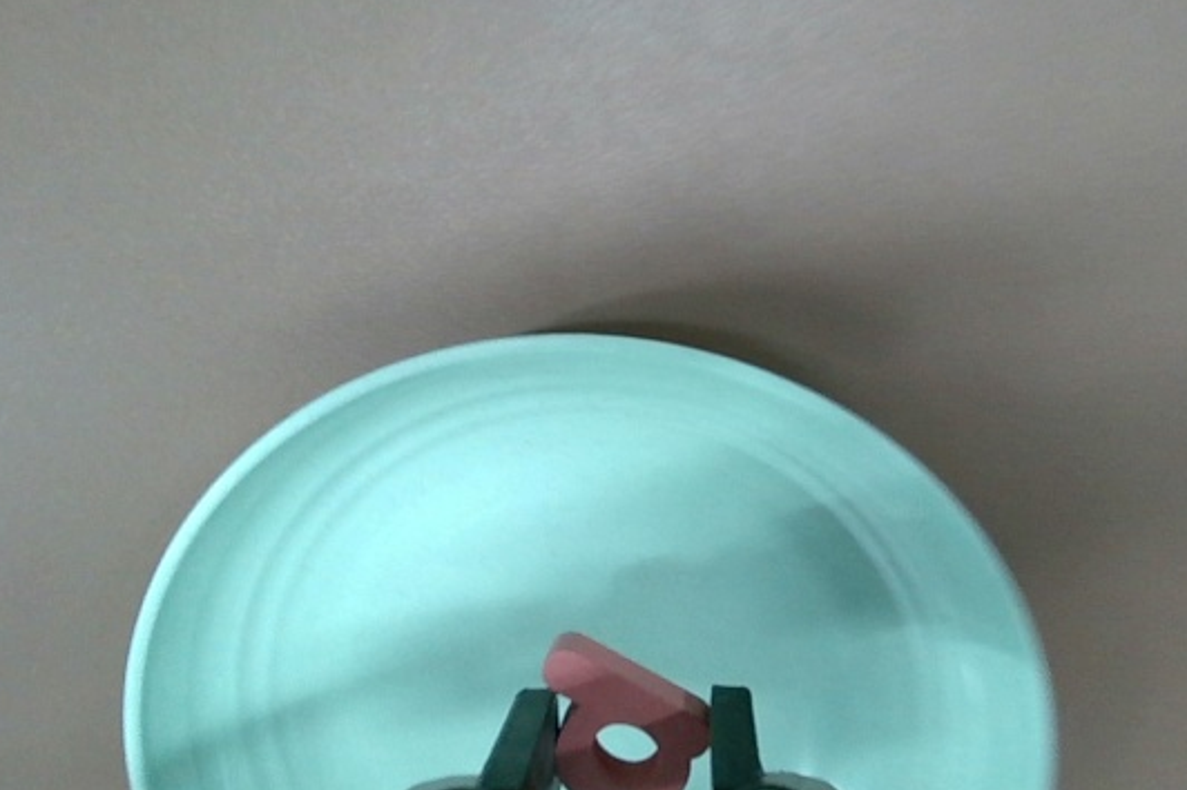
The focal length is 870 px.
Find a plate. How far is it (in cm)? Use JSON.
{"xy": [353, 603], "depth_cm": 19.8}
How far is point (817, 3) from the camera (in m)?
0.171
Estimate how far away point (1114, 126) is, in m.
0.176
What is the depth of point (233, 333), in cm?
18.8
